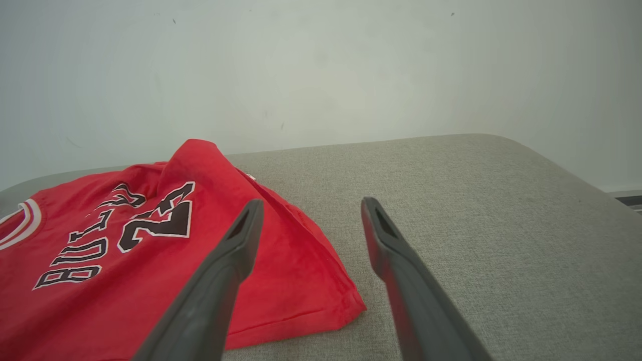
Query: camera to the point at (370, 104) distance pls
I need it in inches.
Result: 21.3 in
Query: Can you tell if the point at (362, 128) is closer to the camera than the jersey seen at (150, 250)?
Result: no
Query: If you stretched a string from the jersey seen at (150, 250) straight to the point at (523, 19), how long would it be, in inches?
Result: 27.4 in
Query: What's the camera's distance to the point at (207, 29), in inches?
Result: 18.6 in
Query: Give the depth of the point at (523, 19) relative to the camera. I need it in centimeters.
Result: 44.5 cm
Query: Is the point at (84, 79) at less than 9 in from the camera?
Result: no
